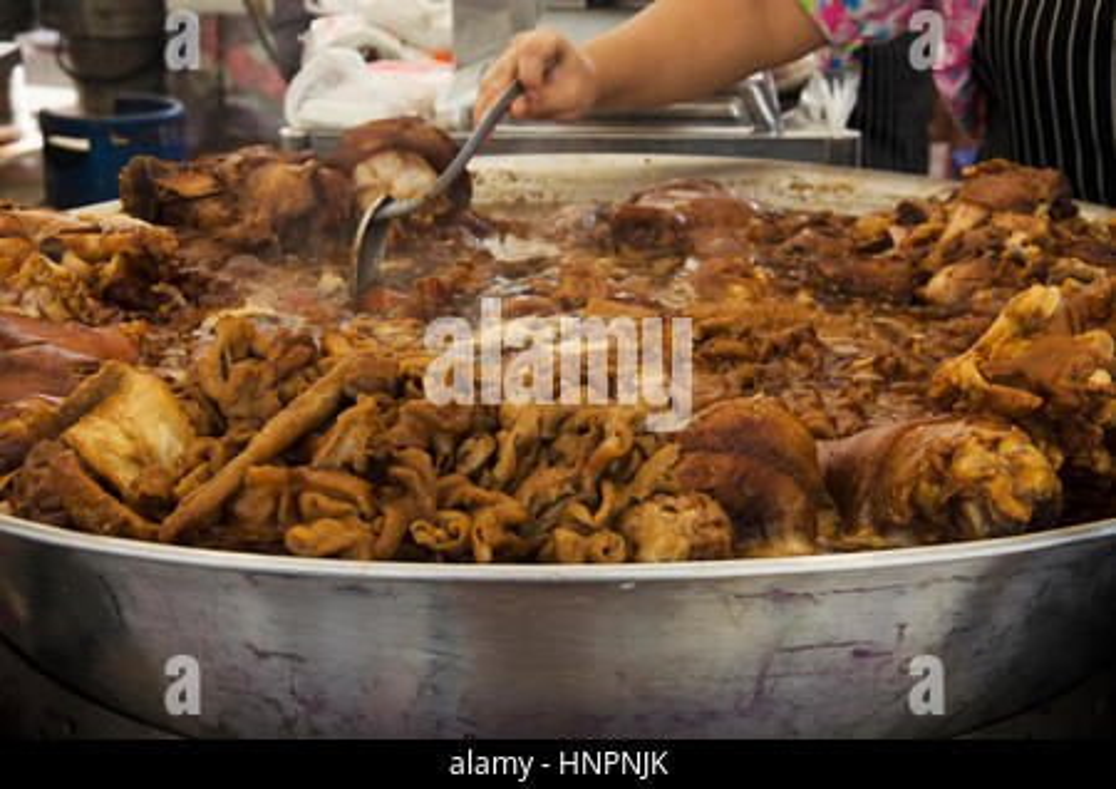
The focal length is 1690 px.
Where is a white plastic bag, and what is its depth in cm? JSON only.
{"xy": [360, 90], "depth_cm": 197.7}
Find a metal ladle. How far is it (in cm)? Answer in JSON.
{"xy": [395, 209], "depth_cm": 151.9}
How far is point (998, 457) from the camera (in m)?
1.113
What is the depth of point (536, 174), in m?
1.782
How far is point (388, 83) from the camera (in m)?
2.017
